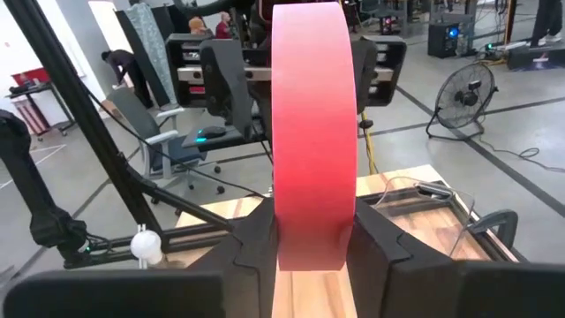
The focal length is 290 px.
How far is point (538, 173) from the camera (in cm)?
193.9
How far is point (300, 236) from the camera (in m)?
0.09
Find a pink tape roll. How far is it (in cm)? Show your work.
Position in the image: (314, 110)
Edges: (273, 136), (356, 136)
Span in the image = 356 - 273 = 83 px
Actual span ≈ 2.4 cm
Depth = focal length · actual span / span in the image = 290 · 2.4 / 83 = 8.4 cm
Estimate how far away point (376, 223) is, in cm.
8.1
